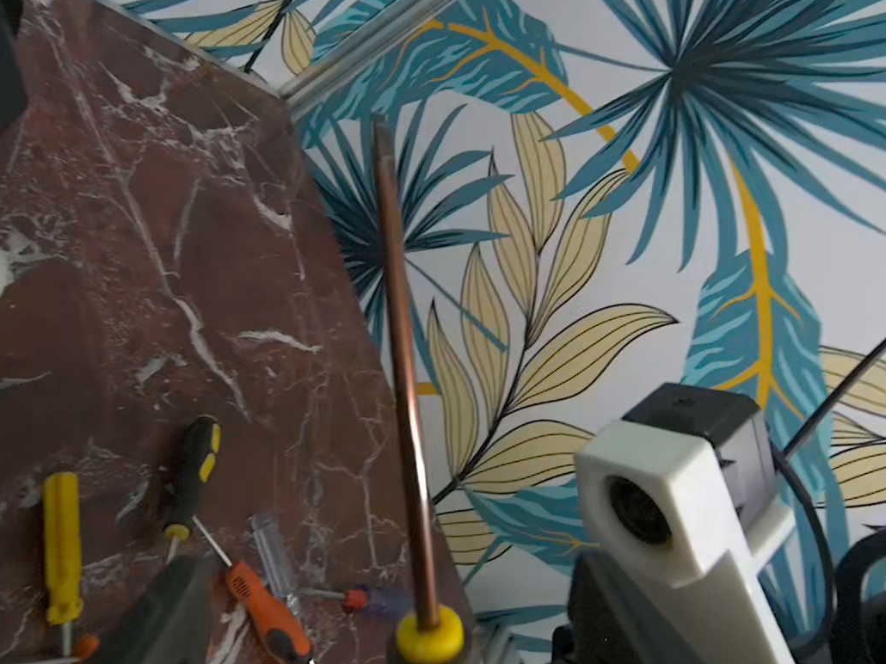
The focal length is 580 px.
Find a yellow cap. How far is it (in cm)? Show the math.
Pixel: (445, 641)
Endpoints: (397, 645), (464, 630)
Size in pixels = sqrt((464 - 397)**2 + (645 - 630)**2) = 69 px
Actual size ~ 1.3 cm
Distance from the camera = focal length * actual size / size in pixels = 580 * 1.3 / 69 = 10.9 cm
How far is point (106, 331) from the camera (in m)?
0.401
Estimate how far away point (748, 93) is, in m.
0.635
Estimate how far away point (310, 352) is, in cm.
61.1
